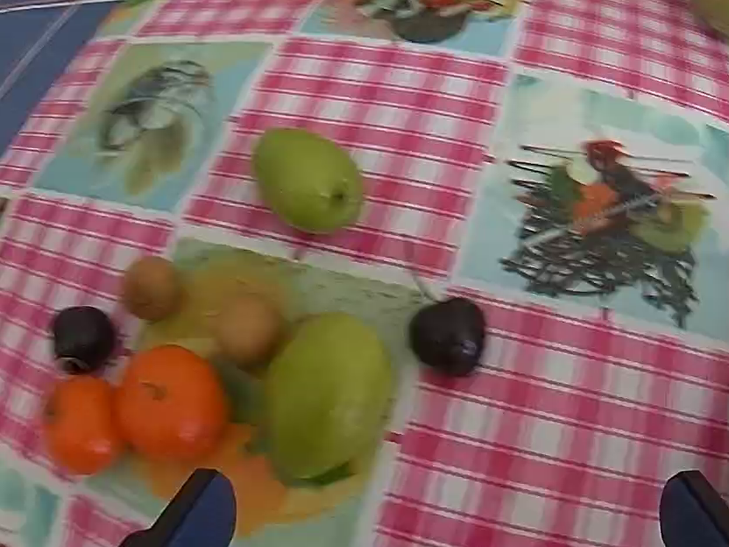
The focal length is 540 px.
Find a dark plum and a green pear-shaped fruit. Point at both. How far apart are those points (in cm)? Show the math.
Dark plum: at (83, 334), depth ≈ 18.1 cm
Green pear-shaped fruit: at (307, 180), depth ≈ 18.8 cm
Difference in the image plane ≈ 11.0 cm
Depth difference = 18.8 − 18.1 = 0.7 cm
Straight-line distance = √(difference in the image plane² + depth difference²) = √(11.0² + 0.7²) = 11.0 cm
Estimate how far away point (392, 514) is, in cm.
17.5
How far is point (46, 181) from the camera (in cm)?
23.3
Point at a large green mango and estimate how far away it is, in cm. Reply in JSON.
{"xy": [325, 394], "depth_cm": 15.9}
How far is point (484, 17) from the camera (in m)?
0.265
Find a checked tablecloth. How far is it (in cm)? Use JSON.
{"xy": [534, 441], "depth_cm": 18.4}
